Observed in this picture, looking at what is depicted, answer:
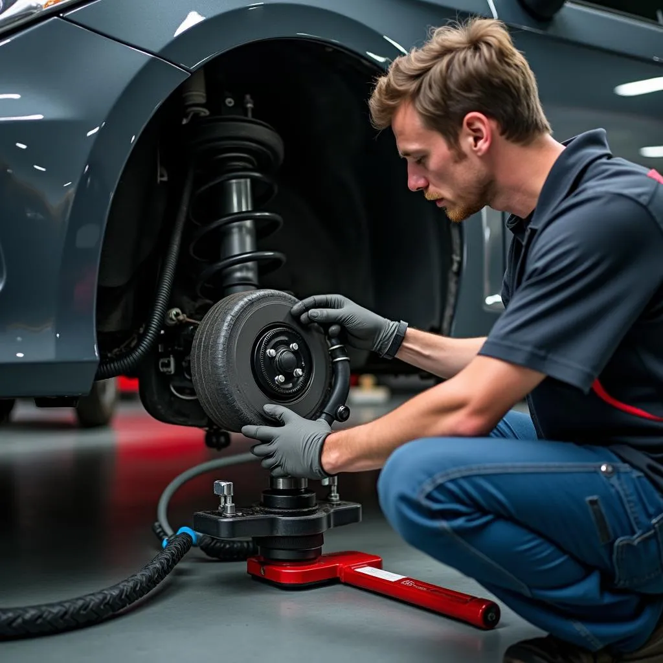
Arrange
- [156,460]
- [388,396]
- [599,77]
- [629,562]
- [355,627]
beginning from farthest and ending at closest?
[388,396], [156,460], [599,77], [355,627], [629,562]

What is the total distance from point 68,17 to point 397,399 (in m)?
5.94

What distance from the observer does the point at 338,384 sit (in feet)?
5.35

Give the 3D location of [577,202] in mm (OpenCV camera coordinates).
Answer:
(344, -180, 1136)

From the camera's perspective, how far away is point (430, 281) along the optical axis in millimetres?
2053

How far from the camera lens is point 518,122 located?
1.27 m

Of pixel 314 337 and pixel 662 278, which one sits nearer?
pixel 662 278

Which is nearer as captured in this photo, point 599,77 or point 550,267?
point 550,267

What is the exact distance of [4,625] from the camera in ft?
4.15

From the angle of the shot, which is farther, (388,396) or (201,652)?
(388,396)

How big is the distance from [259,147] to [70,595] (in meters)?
0.99

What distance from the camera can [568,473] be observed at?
111 centimetres

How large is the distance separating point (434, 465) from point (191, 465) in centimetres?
222

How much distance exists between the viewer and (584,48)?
207 cm

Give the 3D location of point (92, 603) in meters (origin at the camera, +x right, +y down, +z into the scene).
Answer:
(-0.39, 0.45, 1.34)

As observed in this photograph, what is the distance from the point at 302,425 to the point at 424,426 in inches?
12.4

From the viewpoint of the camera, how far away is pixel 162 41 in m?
1.46

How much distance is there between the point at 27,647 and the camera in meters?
1.27

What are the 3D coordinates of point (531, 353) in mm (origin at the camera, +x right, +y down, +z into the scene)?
(263, 29, 1069)

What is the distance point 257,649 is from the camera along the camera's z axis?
1.26 m

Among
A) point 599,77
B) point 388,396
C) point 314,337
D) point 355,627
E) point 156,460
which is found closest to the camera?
point 355,627

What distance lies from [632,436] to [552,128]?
105cm

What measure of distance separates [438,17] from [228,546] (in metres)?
1.26
